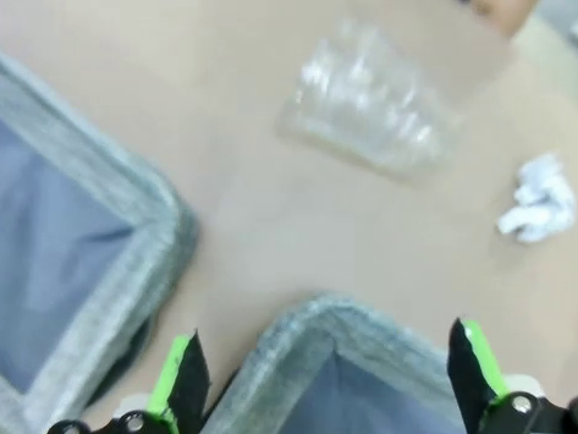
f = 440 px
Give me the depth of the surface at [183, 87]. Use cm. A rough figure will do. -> About 32 centimetres
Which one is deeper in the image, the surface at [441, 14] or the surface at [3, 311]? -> The surface at [441, 14]
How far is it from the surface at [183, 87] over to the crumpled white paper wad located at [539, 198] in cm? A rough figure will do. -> About 29 centimetres
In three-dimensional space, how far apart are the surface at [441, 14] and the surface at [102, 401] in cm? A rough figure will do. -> About 42 centimetres
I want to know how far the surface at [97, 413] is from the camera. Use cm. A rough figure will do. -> About 28 centimetres
